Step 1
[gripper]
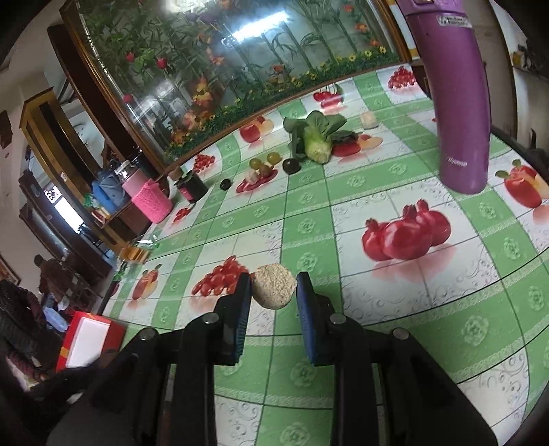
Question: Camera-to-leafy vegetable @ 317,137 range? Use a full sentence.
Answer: The scene depth at the leafy vegetable @ 317,137 is 30.4 centimeters.

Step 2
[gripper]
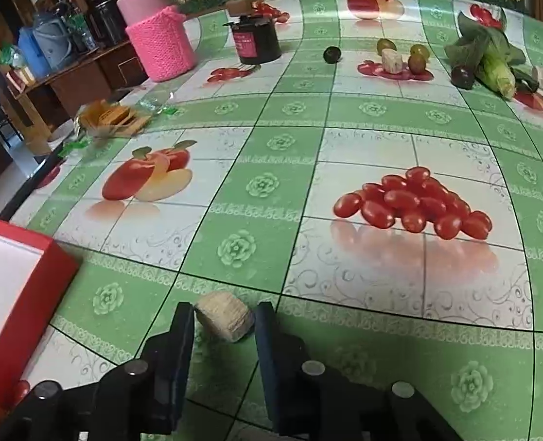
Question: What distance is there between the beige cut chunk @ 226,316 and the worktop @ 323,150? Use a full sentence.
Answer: The estimated distance from the worktop @ 323,150 to the beige cut chunk @ 226,316 is 13.4 centimeters.

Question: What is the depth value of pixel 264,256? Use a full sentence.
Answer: From where the picture was taken, pixel 264,256 is about 15.1 centimeters away.

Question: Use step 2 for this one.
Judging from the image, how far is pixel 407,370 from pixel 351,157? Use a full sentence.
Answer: The distance separating pixel 407,370 and pixel 351,157 is roughly 13.4 centimeters.

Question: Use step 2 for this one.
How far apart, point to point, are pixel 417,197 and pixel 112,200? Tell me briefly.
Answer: Straight-line distance, pixel 417,197 to pixel 112,200: 21.4 centimeters.

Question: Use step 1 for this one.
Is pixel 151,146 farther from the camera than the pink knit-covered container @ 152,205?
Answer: yes

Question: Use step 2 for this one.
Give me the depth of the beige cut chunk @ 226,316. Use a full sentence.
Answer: From the lens, the beige cut chunk @ 226,316 is about 11.5 centimeters away.

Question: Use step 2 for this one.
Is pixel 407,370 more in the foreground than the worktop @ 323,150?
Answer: yes

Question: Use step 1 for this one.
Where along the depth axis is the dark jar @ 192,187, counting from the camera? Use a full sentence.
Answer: The scene depth at the dark jar @ 192,187 is 44.5 centimeters.

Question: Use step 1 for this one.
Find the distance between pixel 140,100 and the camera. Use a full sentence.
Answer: Measured from the camera, pixel 140,100 is 105.4 centimeters away.

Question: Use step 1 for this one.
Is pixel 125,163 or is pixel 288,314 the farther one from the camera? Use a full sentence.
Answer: Of pixel 125,163 and pixel 288,314, the more distant from the viewpoint is pixel 125,163.

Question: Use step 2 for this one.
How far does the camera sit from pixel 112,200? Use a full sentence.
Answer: The camera sees pixel 112,200 at a depth of 20.9 centimeters.

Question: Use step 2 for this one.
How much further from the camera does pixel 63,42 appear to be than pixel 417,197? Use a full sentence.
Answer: The additional distance from the camera to pixel 63,42, beyond pixel 417,197, is 84.5 centimeters.

